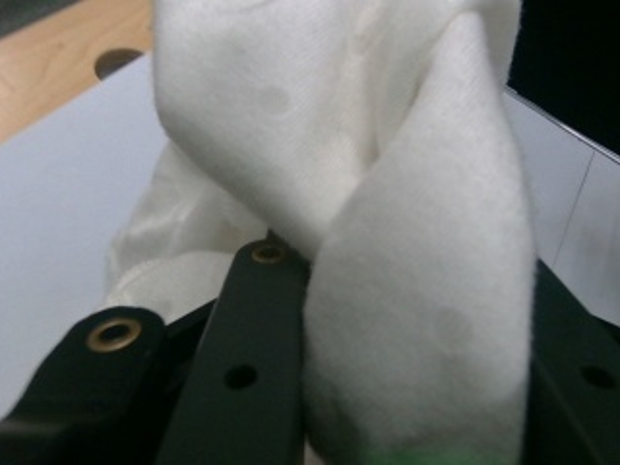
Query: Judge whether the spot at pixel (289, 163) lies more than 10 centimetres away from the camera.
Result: no
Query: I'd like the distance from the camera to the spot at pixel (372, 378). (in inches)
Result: 2.5 inches, roughly.
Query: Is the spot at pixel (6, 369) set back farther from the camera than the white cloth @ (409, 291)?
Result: yes
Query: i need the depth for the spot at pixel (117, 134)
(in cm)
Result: 32.3 centimetres.
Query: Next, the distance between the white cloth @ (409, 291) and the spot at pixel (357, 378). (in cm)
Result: Straight line: 1.6 centimetres.
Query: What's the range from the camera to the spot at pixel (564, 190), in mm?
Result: It's 398 millimetres away.
